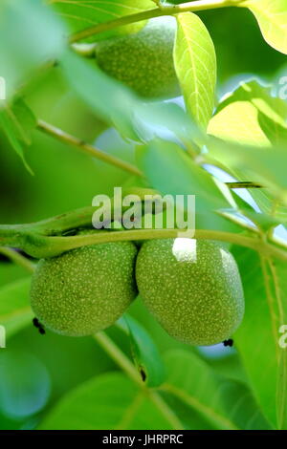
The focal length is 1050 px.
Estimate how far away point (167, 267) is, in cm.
47.9
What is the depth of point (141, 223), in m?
0.489
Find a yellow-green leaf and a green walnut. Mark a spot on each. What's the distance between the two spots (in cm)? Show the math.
Yellow-green leaf: pixel (195, 67), depth ≈ 46.1 cm
Green walnut: pixel (191, 288), depth ≈ 47.5 cm
Offset across the image ≈ 9.8 cm
Depth offset = 47.5 - 46.1 = 1.4 cm
Total distance = √(offset across the image² + depth offset²) = √(9.8² + 1.4²) = 9.9 cm
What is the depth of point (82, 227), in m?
0.481
